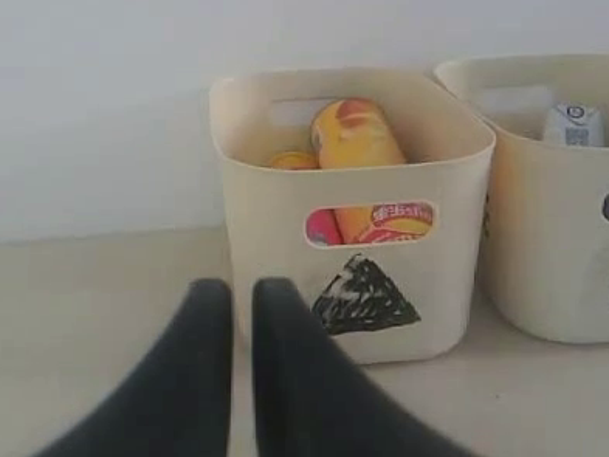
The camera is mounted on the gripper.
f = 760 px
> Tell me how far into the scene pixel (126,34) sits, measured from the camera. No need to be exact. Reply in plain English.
Roughly 604 mm from the viewpoint.
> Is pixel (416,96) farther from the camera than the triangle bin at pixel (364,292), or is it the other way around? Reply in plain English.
Pixel (416,96), it's more distant.
